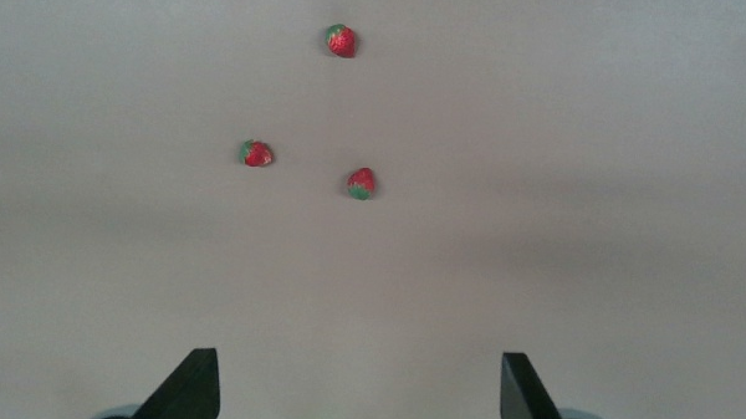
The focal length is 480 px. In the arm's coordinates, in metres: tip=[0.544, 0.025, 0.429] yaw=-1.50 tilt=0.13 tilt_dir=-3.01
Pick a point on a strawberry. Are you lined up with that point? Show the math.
Strawberry: at (338, 34)
Spot straight below the gripper: (380, 148)
Gap right in the picture ≈ -0.043 m
Gap up in the picture ≈ 0.132 m
Picture right, in the arm's axes = (cos(yaw), sin(yaw)) = (cos(-1.50), sin(-1.50)) = (0.071, -0.997)
Picture up, in the arm's axes = (-sin(yaw), cos(yaw)) = (0.997, 0.071)
Move = gap right × picture right + gap up × picture up = -0.043 × (0.071, -0.997) + 0.132 × (0.997, 0.071) = (0.129, 0.052) m
Target = tip + move = (0.544, 0.025) + (0.129, 0.052) = (0.673, 0.077) m
Distance to move = √(0.129² + 0.052²) = 0.139 m
Lined up (within 0.02 m)? 0.139 ≥ 0.02, so no
